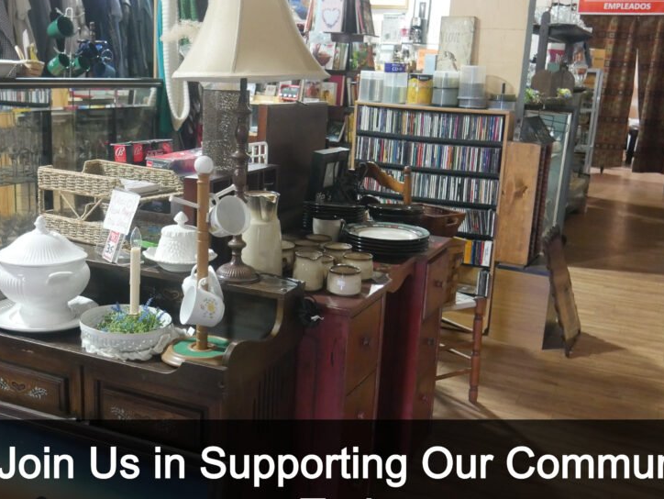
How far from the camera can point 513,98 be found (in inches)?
190

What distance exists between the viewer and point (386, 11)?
908 cm

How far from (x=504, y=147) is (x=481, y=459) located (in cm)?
219

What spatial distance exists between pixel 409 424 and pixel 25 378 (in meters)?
1.49

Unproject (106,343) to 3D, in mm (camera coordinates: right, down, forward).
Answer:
(-559, 234, 1877)

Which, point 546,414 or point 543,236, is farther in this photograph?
point 543,236

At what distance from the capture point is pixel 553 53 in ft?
26.6

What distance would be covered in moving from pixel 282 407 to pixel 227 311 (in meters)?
0.33

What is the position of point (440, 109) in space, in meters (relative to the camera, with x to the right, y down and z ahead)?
(0.70, -0.90, 5.02)

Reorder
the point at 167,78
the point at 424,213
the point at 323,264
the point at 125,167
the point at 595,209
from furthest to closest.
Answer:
the point at 595,209 → the point at 167,78 → the point at 424,213 → the point at 125,167 → the point at 323,264

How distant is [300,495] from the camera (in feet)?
7.70

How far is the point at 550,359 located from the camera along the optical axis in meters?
4.44

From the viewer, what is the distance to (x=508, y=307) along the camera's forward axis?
182 inches

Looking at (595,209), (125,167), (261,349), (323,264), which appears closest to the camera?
(261,349)

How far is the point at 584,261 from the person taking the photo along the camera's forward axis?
6838 mm

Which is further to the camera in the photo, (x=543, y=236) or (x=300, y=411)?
(x=543, y=236)

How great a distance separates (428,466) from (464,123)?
258cm

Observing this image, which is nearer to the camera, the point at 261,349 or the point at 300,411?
the point at 261,349

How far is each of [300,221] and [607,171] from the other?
11390 millimetres

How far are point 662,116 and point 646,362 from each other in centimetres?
997

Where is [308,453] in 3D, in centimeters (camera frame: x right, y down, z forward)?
(-7, 61, 229)

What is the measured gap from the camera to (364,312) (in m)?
2.26

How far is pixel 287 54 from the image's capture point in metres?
2.08
